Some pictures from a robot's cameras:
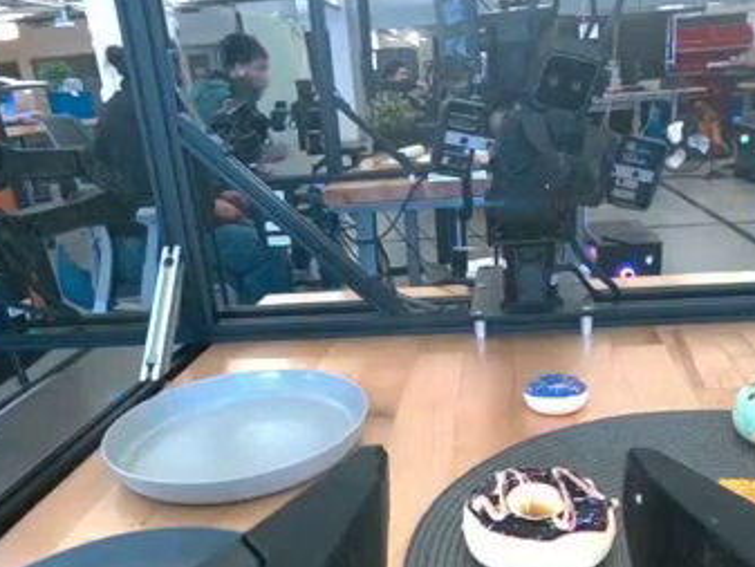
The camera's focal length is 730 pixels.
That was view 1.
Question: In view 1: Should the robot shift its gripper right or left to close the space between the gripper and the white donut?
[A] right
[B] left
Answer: [A]

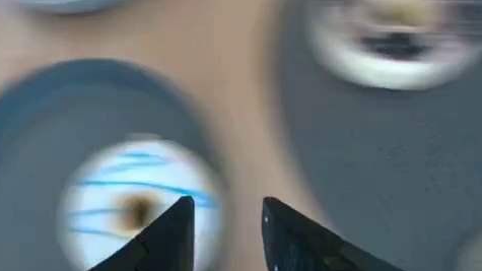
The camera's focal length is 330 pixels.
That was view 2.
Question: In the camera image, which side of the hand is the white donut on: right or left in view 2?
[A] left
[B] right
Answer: [A]

